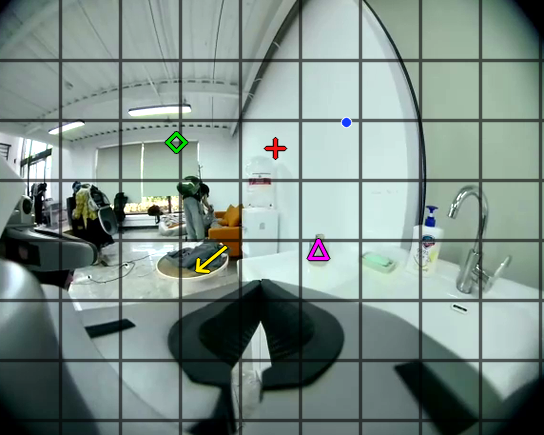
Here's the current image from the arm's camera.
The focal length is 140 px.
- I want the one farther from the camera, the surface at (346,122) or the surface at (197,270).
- the surface at (197,270)
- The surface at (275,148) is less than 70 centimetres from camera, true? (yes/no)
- no
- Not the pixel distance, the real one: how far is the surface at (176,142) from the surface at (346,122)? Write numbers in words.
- four hundred forty-eight centimetres
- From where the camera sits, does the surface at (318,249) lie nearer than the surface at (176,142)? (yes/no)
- yes
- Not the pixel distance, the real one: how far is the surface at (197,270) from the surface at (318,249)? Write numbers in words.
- eighty-eight centimetres
